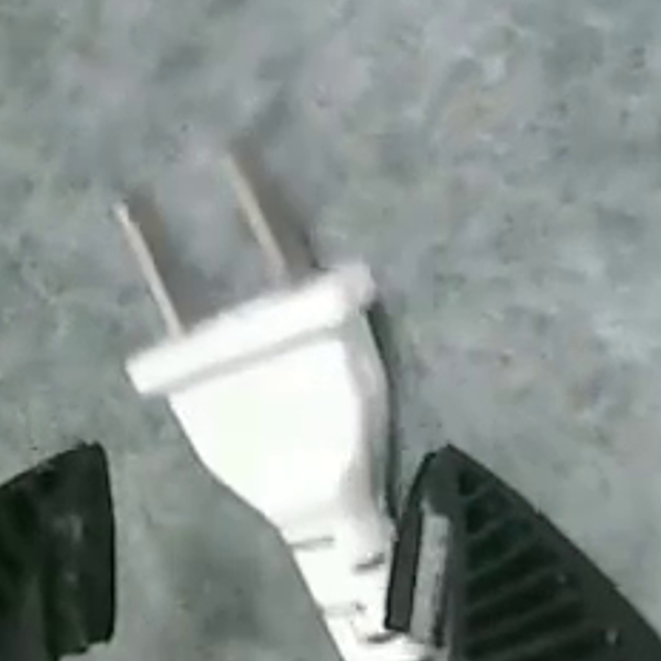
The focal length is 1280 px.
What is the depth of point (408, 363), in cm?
12.6
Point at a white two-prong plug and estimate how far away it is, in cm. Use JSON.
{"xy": [272, 383], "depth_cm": 12.8}
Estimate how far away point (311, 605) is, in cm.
13.3
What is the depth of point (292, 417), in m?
0.127
